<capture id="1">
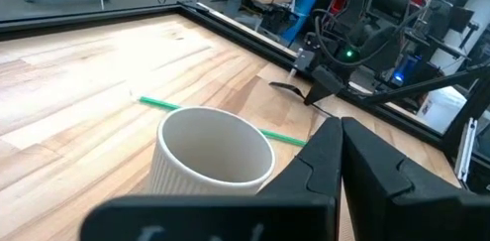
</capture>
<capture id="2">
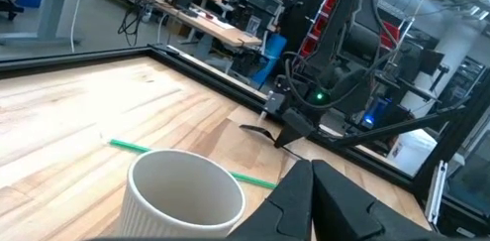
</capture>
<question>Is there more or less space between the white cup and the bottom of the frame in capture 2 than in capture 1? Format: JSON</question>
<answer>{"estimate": "less"}</answer>
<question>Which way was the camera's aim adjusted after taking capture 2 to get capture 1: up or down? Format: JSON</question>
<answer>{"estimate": "down"}</answer>
